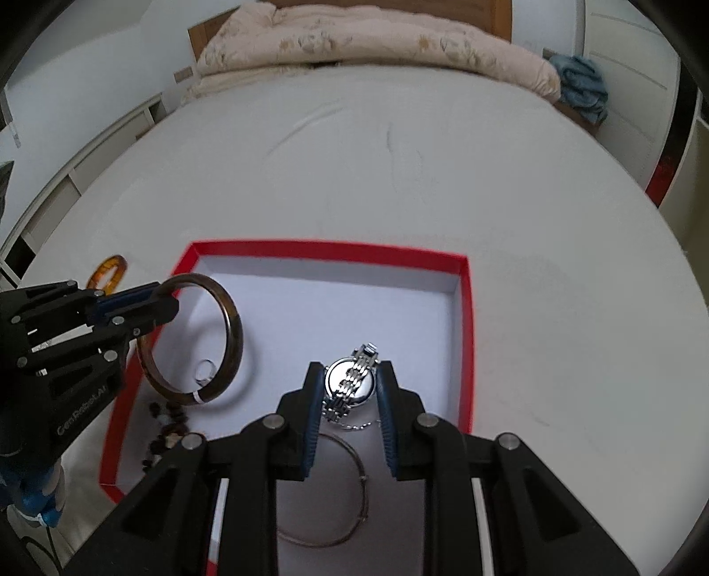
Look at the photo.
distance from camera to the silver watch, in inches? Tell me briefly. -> The silver watch sits about 4.7 in away.
